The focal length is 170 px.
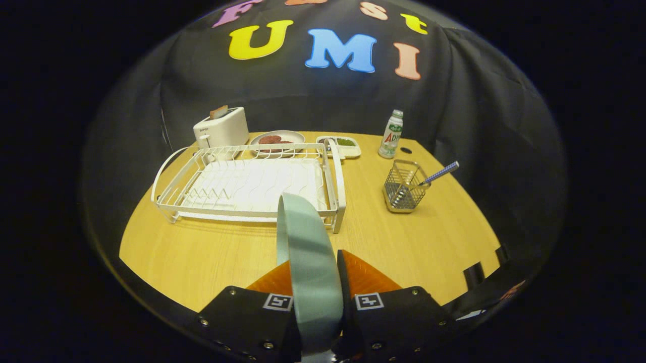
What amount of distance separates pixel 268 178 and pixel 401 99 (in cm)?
83.3

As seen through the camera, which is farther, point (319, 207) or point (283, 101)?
point (283, 101)

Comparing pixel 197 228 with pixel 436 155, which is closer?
pixel 197 228

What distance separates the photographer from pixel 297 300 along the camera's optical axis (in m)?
0.06

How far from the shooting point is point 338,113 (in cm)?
74.3

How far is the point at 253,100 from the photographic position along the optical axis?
0.61 metres

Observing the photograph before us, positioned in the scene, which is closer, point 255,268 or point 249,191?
point 255,268

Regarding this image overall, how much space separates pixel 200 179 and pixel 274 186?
24.3cm

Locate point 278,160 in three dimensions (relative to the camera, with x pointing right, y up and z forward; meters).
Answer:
(-0.145, 0.094, 0.469)

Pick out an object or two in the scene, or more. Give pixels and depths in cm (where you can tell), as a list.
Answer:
- shiny metal mesh basket (404, 194)
- matt wood-grain table (202, 252): 23.0 cm
- coated wire rack (242, 184)

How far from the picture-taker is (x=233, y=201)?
0.34m

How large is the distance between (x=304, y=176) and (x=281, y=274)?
349 mm

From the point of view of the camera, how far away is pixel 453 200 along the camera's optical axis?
39.0 cm

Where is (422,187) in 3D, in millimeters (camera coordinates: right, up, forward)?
(194, 1, 299)

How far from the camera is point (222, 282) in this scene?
195 millimetres

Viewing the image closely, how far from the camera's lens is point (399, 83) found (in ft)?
2.14

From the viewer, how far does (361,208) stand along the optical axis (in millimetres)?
361

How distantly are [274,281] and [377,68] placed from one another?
95.8 centimetres
